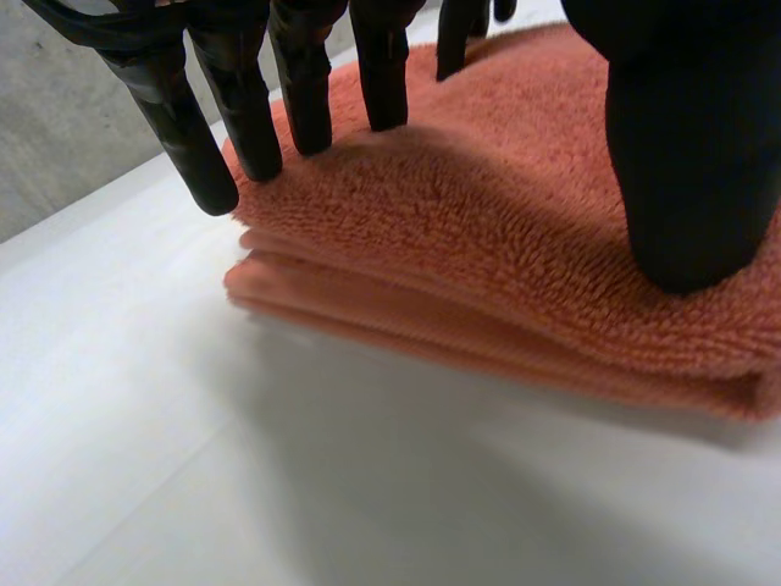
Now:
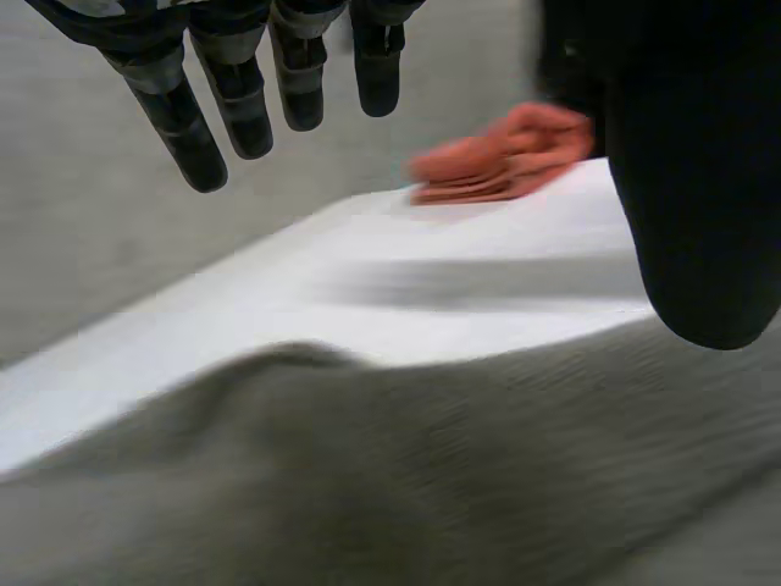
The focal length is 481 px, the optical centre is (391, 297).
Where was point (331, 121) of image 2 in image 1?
out of view
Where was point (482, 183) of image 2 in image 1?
out of view
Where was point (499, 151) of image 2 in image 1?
out of view
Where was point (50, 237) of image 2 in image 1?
[86, 60]
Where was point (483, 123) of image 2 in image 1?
out of view
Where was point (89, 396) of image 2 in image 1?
[149, 213]
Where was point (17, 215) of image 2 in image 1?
[46, 32]
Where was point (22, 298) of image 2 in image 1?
[70, 130]
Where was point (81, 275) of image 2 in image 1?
[125, 106]
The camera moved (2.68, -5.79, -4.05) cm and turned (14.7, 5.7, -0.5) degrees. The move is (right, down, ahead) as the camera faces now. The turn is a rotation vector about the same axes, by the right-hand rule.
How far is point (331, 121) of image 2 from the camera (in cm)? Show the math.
Match in image 1: out of view, so can't triangulate
Depth by eye ≈ 94.2 cm
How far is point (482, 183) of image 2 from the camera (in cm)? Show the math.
Match in image 1: out of view, so can't triangulate
Depth by eye ≈ 61.4 cm
